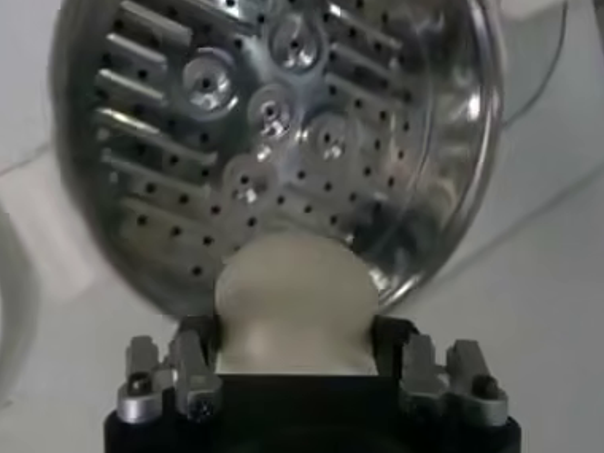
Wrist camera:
Q1. Under 20 cm from the camera, the surface at (123, 135)?
A1. no

Q2. Give me the depth of the surface at (54, 302).
A2. approximately 47.4 cm

Q3. Compute the depth difference, the surface at (83, 339) minus the surface at (406, 266).
A3. approximately 10.7 cm

Q4. What depth does the camera see the surface at (439, 7) at?
A4. approximately 38.3 cm

Q5. How far back from the lens is the surface at (471, 13)?
A5. approximately 36.3 cm

Q6. Find the depth of the surface at (472, 156).
A6. approximately 38.4 cm

